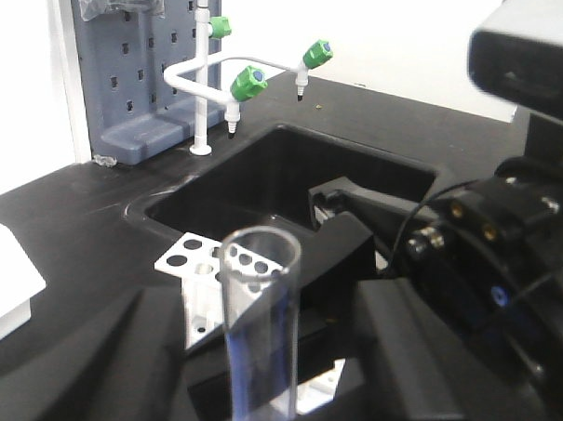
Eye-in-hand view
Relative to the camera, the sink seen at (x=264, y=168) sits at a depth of 1115 mm.
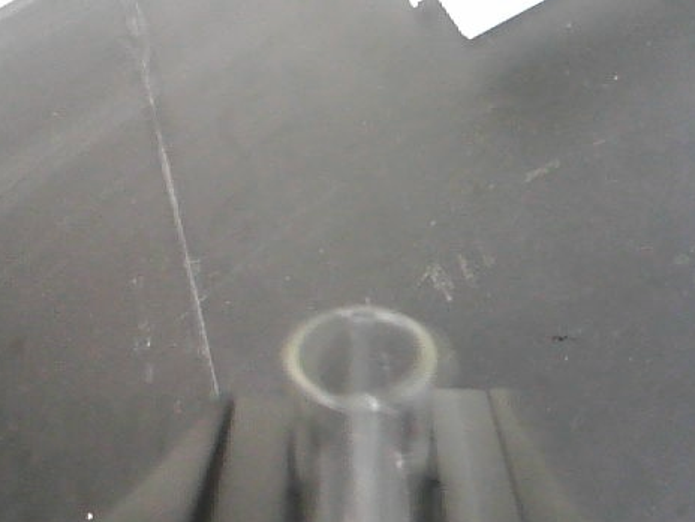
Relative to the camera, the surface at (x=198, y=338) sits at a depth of 322 mm.
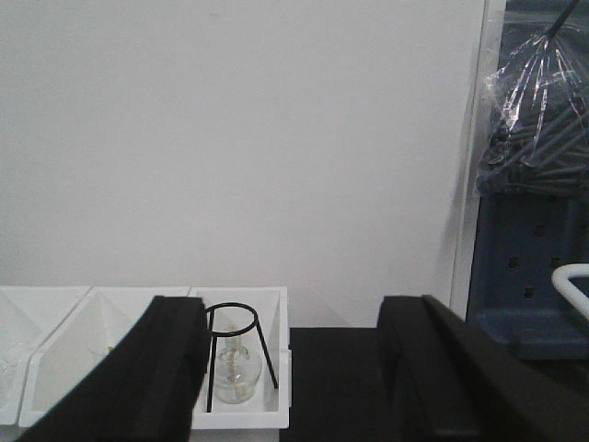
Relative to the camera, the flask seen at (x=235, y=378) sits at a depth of 622 mm.
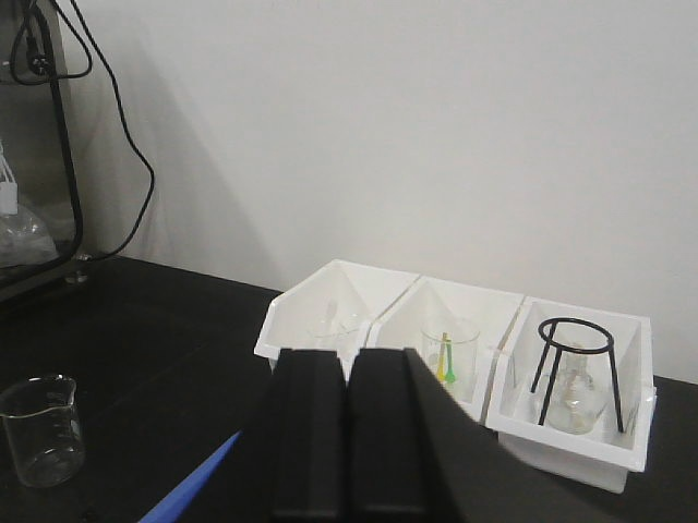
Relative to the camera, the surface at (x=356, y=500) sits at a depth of 73 mm.
